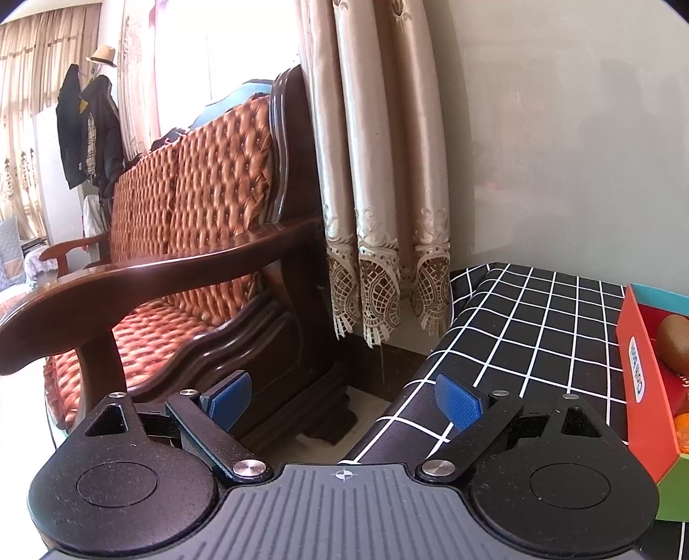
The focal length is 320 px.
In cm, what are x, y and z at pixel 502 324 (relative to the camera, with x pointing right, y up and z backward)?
(16.8, -2.8, -31.2)

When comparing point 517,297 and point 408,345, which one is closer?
point 517,297

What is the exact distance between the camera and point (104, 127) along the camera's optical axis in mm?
1309

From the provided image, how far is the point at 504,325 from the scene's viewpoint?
30.9 cm

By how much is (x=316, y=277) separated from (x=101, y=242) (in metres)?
1.81

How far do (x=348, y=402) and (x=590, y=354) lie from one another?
60.8cm

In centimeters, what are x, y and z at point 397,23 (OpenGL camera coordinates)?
(8.7, 44.0, -37.2)

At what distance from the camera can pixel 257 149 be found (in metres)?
0.58

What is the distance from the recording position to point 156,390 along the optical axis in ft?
1.47

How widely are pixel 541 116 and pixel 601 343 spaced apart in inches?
14.37

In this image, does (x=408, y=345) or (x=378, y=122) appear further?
(x=408, y=345)

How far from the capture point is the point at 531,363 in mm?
248

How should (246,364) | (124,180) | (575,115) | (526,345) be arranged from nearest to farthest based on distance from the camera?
(526,345), (575,115), (246,364), (124,180)

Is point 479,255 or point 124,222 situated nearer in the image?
point 479,255

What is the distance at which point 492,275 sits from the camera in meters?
0.43

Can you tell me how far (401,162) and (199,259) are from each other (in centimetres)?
33.7

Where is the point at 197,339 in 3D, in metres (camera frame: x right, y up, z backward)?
(-0.254, -0.073, -0.518)

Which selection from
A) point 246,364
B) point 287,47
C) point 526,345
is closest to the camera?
point 526,345

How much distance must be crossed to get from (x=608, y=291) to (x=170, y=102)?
69.55 inches

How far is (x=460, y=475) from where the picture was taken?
0.06 meters

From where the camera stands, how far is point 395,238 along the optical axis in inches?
19.64

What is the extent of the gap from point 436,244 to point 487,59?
347 mm

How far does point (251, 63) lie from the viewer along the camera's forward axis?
819mm
